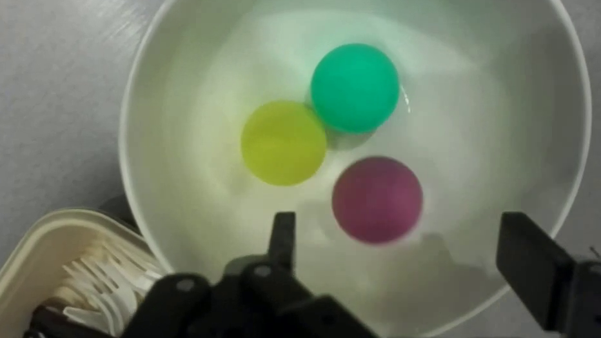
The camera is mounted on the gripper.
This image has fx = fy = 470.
If the photo were cut vertically halfway between the yellow ball at [283, 143] and the purple ball at [378, 200], would the purple ball at [378, 200] be on the right or left piece?
a) right
b) left
Answer:
a
Suppose a hand passes sideways just in front of the lens, blocking the yellow ball at [283, 143] later than the purple ball at [378, 200]. From which side, left or right, did it enter?
a) left
b) right
Answer:
b
